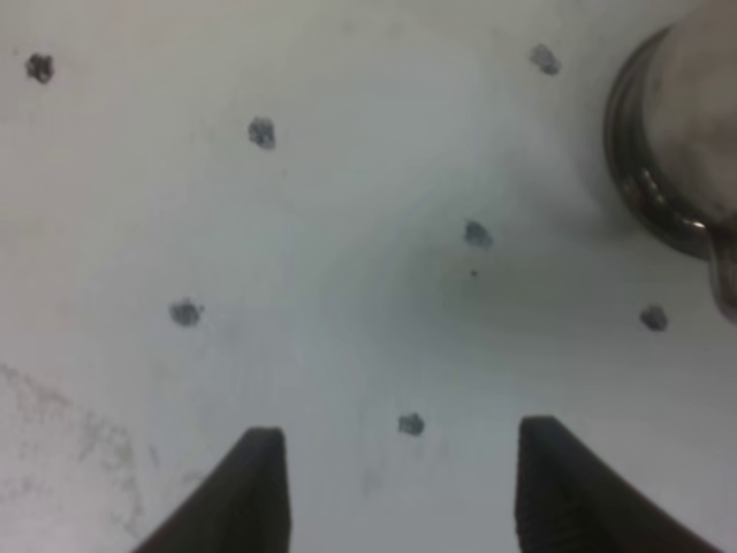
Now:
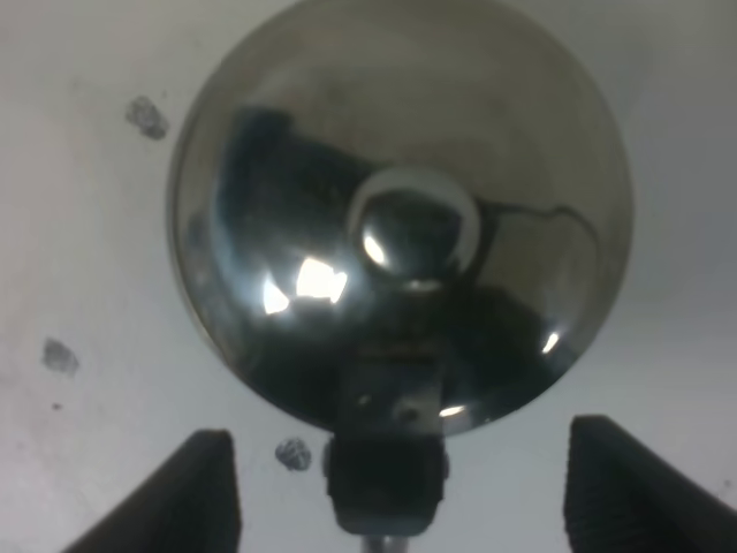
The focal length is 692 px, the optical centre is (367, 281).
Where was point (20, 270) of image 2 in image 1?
[451, 167]
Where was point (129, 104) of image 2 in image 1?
[531, 50]
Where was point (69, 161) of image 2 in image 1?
[489, 90]
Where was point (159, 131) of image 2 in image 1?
[554, 69]
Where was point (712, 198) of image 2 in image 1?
out of view
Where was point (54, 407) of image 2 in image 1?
[474, 271]
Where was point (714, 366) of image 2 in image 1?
out of view
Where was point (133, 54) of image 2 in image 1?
[536, 16]
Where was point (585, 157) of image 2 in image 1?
out of view
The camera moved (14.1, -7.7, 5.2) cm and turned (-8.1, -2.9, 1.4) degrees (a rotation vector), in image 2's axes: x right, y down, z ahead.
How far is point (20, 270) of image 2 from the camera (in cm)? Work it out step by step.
Same point in image 1: (451, 167)
Lens distortion: small
Corrected for the turn = (451, 167) rotated by (8.1, 2.9, -1.4) degrees = (486, 60)
Parallax in x = 486 - 20 = 466 px
Pixels from centre = 486 - 367 = 119 px
Depth = (focal length * move right - pixels from centre * move ahead) / parallax = (692 * 14.1 - 119 * 5.2) / 466 = (9757.2 - 618.8) / 466 = 9138.4 / 466 = 19.6 cm
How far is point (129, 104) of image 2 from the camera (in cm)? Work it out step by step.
Same point in image 1: (531, 50)
Lens distortion: small
Corrected for the turn = (531, 50) rotated by (8.1, 2.9, -1.4) degrees = (572, -74)
Parallax in x = 572 - 129 = 443 px
Pixels from centre = 572 - 367 = 205 px
Depth = (focal length * move right - pixels from centre * move ahead) / parallax = (692 * 14.1 - 205 * 5.2) / 443 = (9757.2 - 1066) / 443 = 8691.2 / 443 = 19.6 cm
